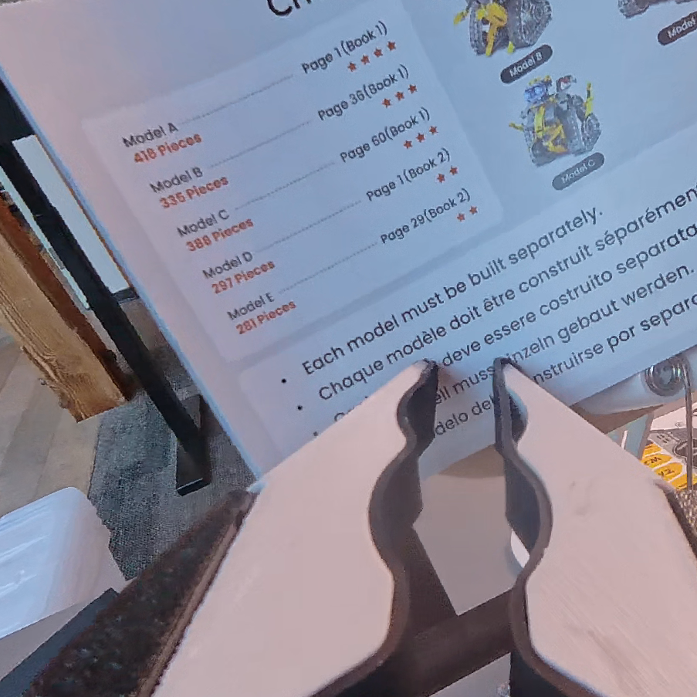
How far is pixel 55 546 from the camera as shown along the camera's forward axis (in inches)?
39.97

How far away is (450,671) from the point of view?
0.875 feet

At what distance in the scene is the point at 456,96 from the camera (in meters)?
0.144

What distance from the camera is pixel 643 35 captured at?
13.7 cm

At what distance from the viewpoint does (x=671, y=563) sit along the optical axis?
0.238ft
